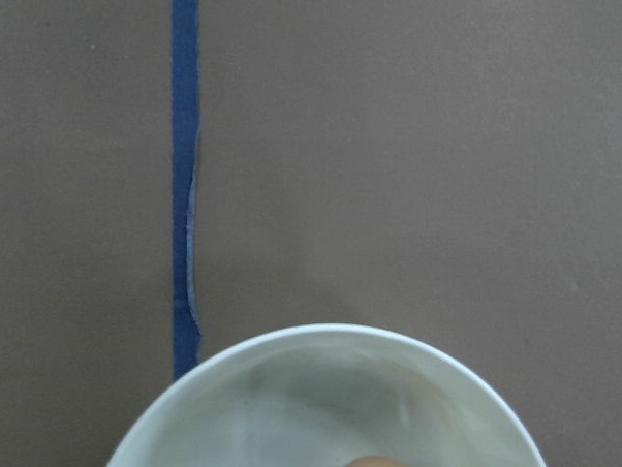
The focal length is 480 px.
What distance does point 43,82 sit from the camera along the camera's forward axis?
0.568ft

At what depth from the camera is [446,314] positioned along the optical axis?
0.573 ft

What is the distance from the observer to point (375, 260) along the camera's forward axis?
0.574 feet

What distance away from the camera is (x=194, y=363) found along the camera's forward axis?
6.55 inches

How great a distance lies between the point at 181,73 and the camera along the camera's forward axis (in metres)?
0.177

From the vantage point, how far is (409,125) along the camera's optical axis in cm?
18.1

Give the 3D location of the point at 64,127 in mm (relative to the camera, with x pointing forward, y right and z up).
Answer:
(172, -87, 38)

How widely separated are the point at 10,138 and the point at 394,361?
0.154 m

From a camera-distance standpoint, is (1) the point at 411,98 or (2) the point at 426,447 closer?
(2) the point at 426,447

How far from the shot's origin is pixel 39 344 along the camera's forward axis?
16.3 cm

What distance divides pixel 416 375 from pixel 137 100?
0.451ft

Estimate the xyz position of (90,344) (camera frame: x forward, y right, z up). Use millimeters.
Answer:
(165, -75, -38)

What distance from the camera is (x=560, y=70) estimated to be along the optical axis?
0.189 metres

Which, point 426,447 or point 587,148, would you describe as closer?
point 426,447

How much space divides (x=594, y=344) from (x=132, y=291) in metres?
0.170

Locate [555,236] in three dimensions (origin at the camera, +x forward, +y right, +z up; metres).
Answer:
(0.181, 0.093, -0.001)

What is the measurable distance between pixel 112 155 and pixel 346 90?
0.290ft

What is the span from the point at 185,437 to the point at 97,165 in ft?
0.320

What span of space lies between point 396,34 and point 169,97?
0.089 meters

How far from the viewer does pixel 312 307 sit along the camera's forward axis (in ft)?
0.562

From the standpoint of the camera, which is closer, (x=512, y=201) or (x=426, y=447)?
(x=426, y=447)
